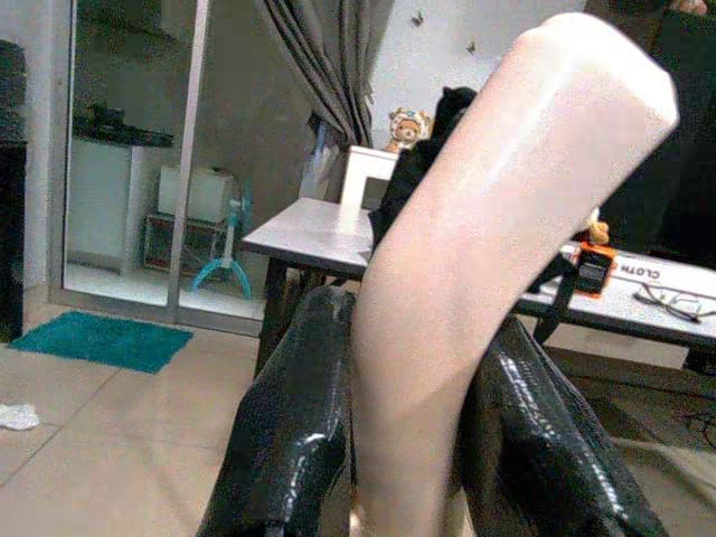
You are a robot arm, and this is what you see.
Prompt: Quick one: depth of point (604, 267)?
Response: 69.7 cm

Prompt: What is the distance between point (515, 73) and point (542, 195), measured point to point?
Response: 1.8 cm

Prompt: What's the distance from my viewpoint to point (542, 195)?
Response: 6.4 cm

